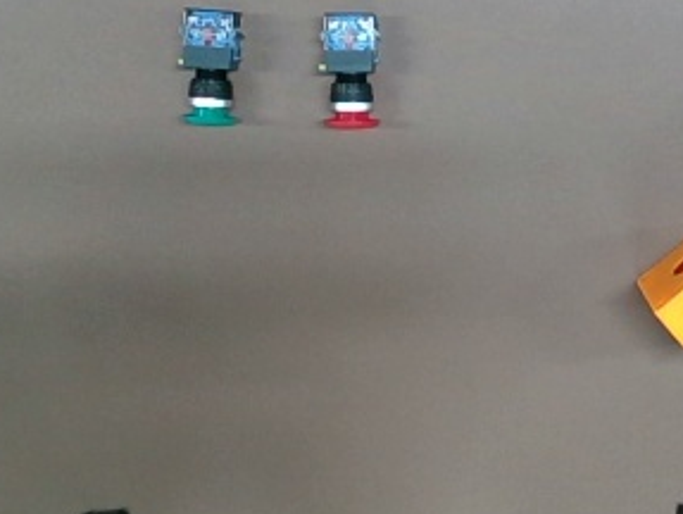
Q: Guess how far pixel (441, 34) is from the lens. Measure in m. Answer in JSON.
A: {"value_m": 0.628}
Q: For this image, is pixel (553, 443) less than 0.97 meters away from the camera? Answer in JSON.
A: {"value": true}
Q: At what distance from the camera does pixel (201, 279) appear (m)? Answer in JSON.
A: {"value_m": 0.701}
Q: Where along the depth axis is pixel (536, 177), counting from the camera (m)? Answer in JSON.
A: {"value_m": 0.646}
